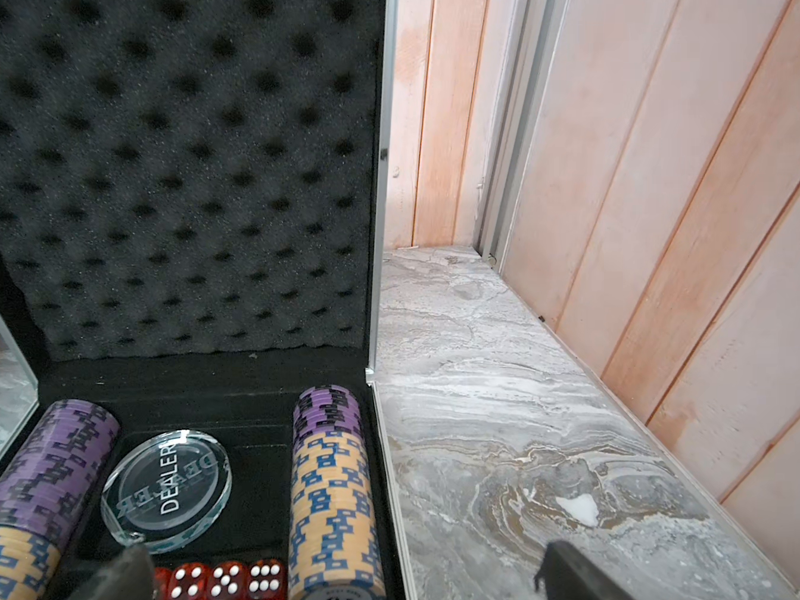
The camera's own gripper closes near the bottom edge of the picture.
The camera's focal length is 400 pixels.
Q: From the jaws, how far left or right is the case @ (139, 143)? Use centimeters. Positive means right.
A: -10.0
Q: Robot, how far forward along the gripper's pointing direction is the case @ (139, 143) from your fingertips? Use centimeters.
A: 13.9
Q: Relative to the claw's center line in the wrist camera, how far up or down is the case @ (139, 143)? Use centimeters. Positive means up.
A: +8.1
